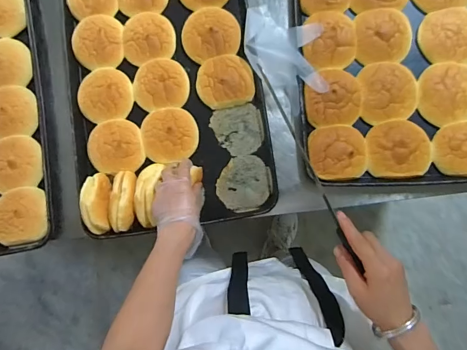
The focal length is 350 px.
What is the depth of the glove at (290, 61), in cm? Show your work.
Opposite edges: (248, 8), (296, 115)
True span ≈ 24.1 cm
Span in pixels = √((296 − 248)² + (115 − 8)²) = 117 px
Depth = focal length × true span ÷ span in pixels = 350 × 24.1 ÷ 117 = 72.1 cm
